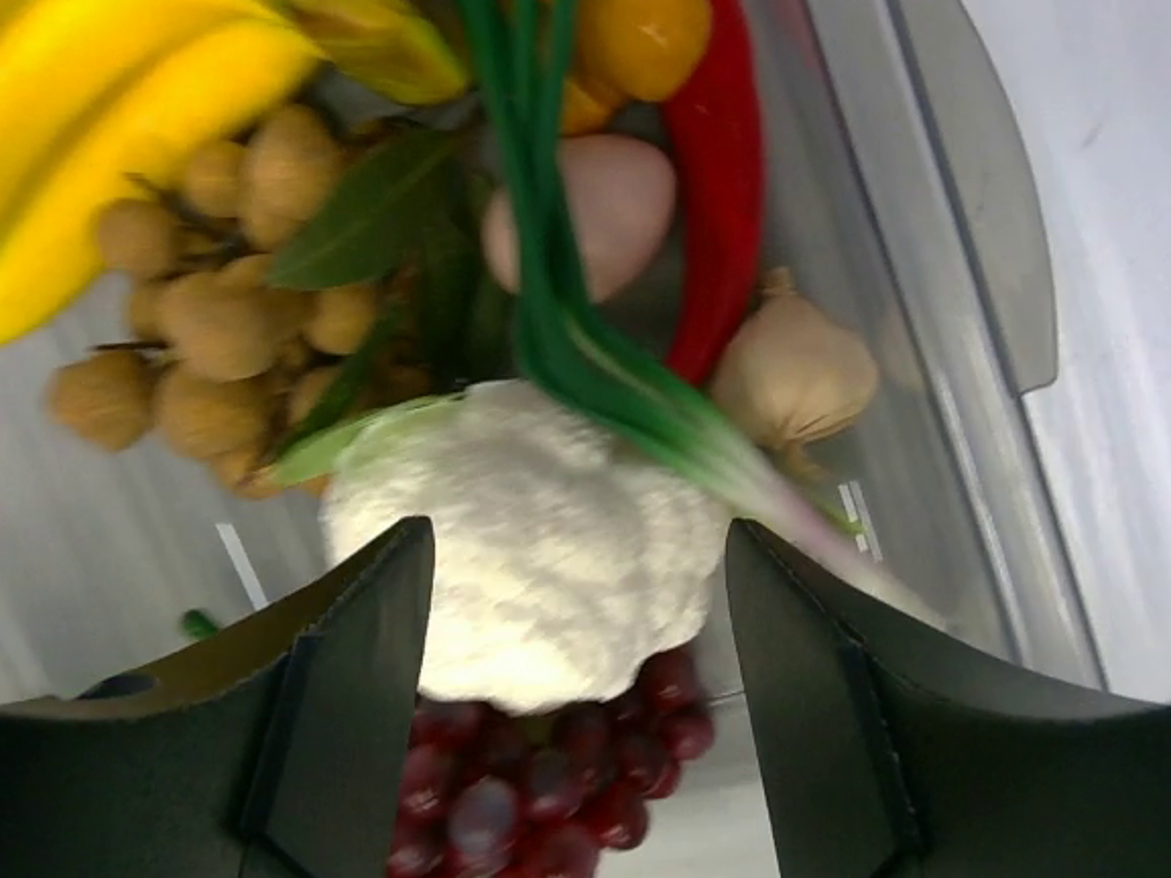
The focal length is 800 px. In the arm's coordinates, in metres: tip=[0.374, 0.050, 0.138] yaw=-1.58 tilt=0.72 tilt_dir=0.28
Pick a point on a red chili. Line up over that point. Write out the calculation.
Red chili: at (720, 181)
Where the gripper would land: (636, 464)
Error right in the picture: about 0.017 m
Error up in the picture: about 0.074 m
Picture right, in the arm's axes = (cos(yaw), sin(yaw)) = (cos(-1.58), sin(-1.58)) = (-0.009, -1.000)
Picture up, in the arm's axes = (-sin(yaw), cos(yaw)) = (1.000, -0.009)
Move = error right * picture right + error up * picture up = 0.017 * (-0.009, -1.000) + 0.074 * (1.000, -0.009) = (0.074, -0.018) m
New position = tip + move = (0.374, 0.050) + (0.074, -0.018) = (0.448, 0.032) m
Length of the move = sqrt(0.074^2 + (-0.018)^2) = 0.076 m
Lined up before moving (within 0.02 m)? 0.076 >= 0.02, so no
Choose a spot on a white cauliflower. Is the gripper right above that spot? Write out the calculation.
White cauliflower: at (519, 570)
Where the gripper would land: (636, 464)
Error right in the picture: about -0.027 m
Error up in the picture: about -0.024 m
Picture right, in the arm's axes = (cos(yaw), sin(yaw)) = (cos(-1.58), sin(-1.58)) = (-0.009, -1.000)
Picture up, in the arm's axes = (-sin(yaw), cos(yaw)) = (1.000, -0.009)
Move = error right * picture right + error up * picture up = -0.027 * (-0.009, -1.000) + (-0.024) * (1.000, -0.009) = (-0.024, 0.027) m
New position = tip + move = (0.374, 0.050) + (-0.024, 0.027) = (0.350, 0.077) m
Length of the move = sqrt((-0.024)^2 + 0.027^2) = 0.036 m
Lined up (within 0.02 m)? 0.036 >= 0.02, so no
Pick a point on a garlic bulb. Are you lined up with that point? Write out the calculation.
Garlic bulb: at (791, 368)
Where the gripper would land: (636, 464)
Error right in the picture: about 0.039 m
Error up in the picture: about 0.023 m
Picture right, in the arm's axes = (cos(yaw), sin(yaw)) = (cos(-1.58), sin(-1.58)) = (-0.009, -1.000)
Picture up, in the arm's axes = (-sin(yaw), cos(yaw)) = (1.000, -0.009)
Move = error right * picture right + error up * picture up = 0.039 * (-0.009, -1.000) + 0.023 * (1.000, -0.009) = (0.023, -0.039) m
New position = tip + move = (0.374, 0.050) + (0.023, -0.039) = (0.397, 0.011) m
Length of the move = sqrt(0.023^2 + (-0.039)^2) = 0.045 m
Lined up (within 0.02 m)? 0.045 >= 0.02, so no
